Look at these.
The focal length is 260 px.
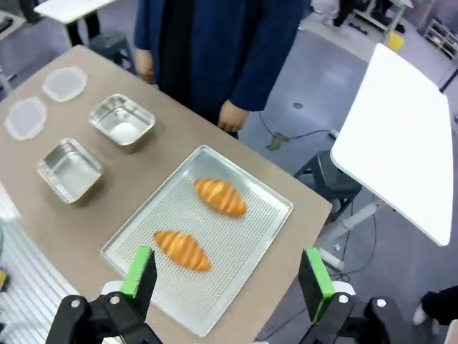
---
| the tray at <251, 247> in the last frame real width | 31.1 cm. |
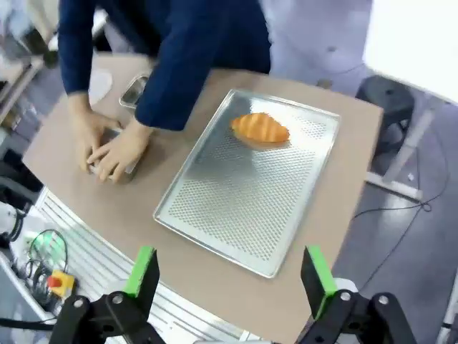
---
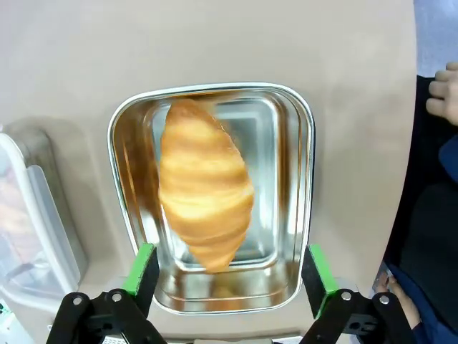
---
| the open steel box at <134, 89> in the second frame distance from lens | 76.5 cm. |
